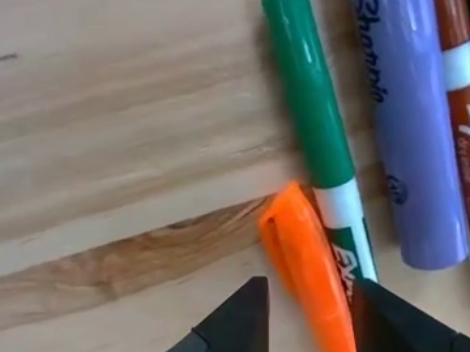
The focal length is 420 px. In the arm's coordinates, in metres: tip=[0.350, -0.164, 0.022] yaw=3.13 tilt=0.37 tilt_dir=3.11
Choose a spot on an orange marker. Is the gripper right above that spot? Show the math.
Orange marker: pixel (302, 254)
Where the gripper would land: (299, 282)
Error right in the picture ≈ 0.001 m
Error up in the picture ≈ 0.008 m
Picture right, in the arm's axes = (cos(yaw), sin(yaw)) = (cos(3.13), sin(3.13)) = (-1.000, 0.012)
Picture up, in the arm's axes = (-sin(yaw), cos(yaw)) = (-0.012, -1.000)
Move = error right × picture right + error up × picture up = 0.001 × (-1.000, 0.012) + 0.008 × (-0.012, -1.000) = (-0.001, -0.008) m
New position = tip + move = (0.350, -0.164) + (-0.001, -0.008) = (0.349, -0.172) m
Distance to move = √((-0.001)² + (-0.008)²) = 0.008 m
Lined up (within 0.02 m)? 0.008 < 0.02, so yes
